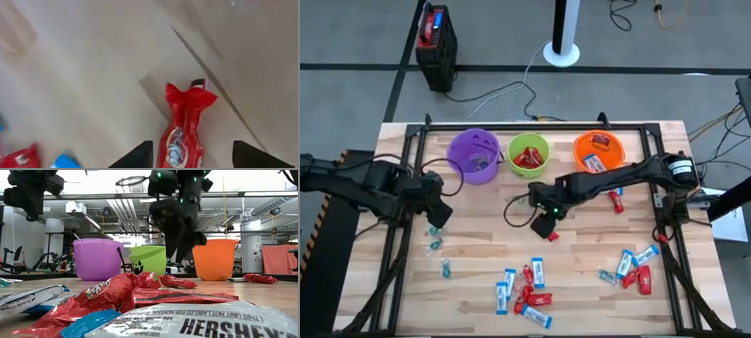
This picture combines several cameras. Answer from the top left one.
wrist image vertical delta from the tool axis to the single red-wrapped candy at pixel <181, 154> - 2.1cm down.
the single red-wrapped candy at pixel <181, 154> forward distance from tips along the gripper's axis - 3.5cm.
